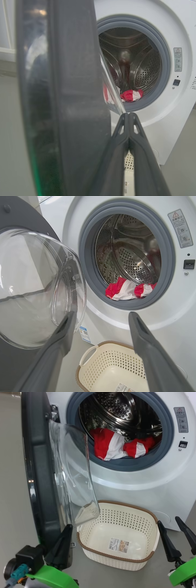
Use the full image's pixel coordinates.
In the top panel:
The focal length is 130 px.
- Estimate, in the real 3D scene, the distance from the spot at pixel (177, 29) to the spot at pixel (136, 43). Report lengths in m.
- 0.360 metres
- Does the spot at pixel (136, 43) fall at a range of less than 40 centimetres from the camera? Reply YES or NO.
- NO
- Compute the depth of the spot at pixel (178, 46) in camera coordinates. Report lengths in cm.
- 39.6 centimetres
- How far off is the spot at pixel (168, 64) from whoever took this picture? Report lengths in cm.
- 42.6 centimetres
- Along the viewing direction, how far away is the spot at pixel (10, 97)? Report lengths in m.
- 1.231 metres
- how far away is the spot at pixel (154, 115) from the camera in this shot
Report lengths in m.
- 0.523 metres
